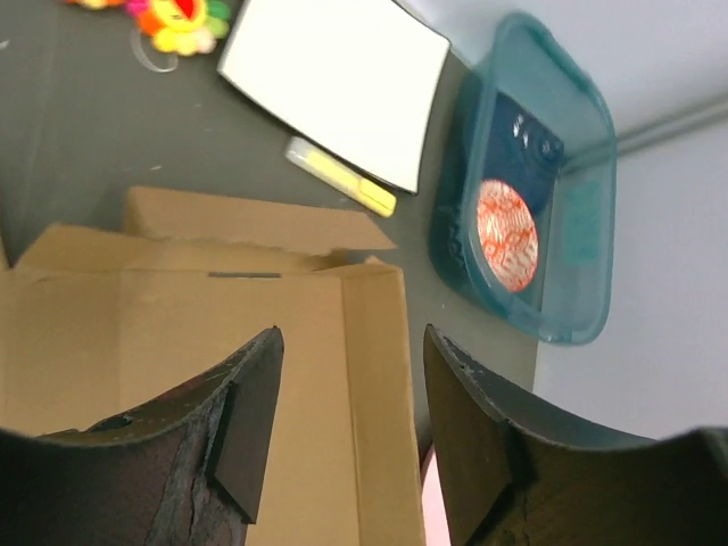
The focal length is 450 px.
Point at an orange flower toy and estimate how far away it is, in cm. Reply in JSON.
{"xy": [185, 27], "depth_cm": 34.1}
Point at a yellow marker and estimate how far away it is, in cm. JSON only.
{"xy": [302, 152], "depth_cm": 39.2}
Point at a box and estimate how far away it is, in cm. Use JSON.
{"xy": [115, 317], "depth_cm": 29.7}
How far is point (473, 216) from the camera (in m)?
0.40
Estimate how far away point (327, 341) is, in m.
0.39
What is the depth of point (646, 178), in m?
0.61
